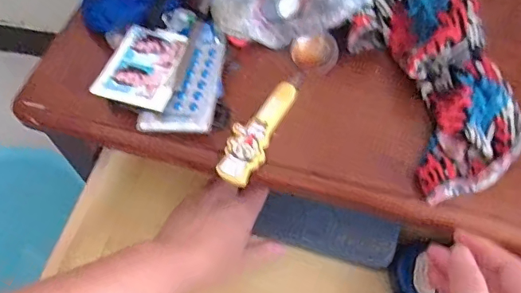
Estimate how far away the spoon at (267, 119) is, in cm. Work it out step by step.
Edges: (327, 33), (223, 179)
True size across the line of sight ≈ 14.6 cm
Size in the image = √((327 - 223)² + (179 - 33)²) = 179 px
Focal length ≈ 490 px
Distance from the camera = focal length × true size / size in the image = 490 × 14.6 / 179 = 40.0 cm
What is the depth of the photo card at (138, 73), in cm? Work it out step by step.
Edges: (159, 28), (136, 107)
True size across the line of sight ≈ 6.7 cm
Size in the image = √((159 - 136)² + (107 - 28)²) = 82 px
Distance from the camera = focal length × true size / size in the image = 490 × 6.7 / 82 = 40.0 cm
